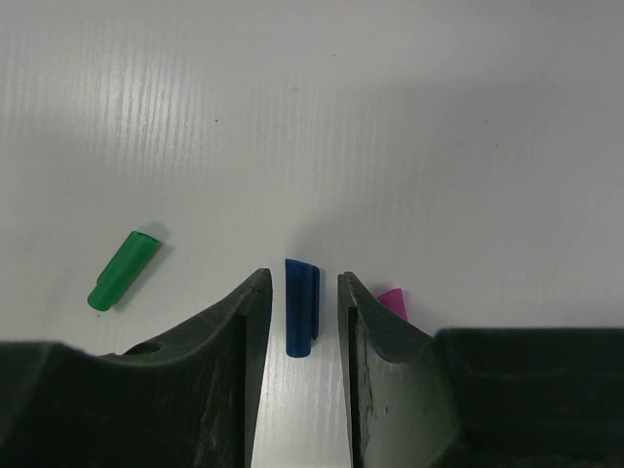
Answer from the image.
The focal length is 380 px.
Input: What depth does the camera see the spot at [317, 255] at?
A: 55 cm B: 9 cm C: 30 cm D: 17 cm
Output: D
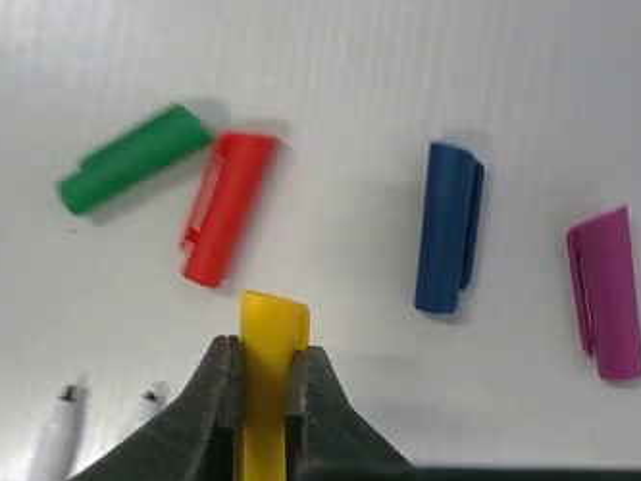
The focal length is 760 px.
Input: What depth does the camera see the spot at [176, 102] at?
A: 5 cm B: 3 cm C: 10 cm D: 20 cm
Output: D
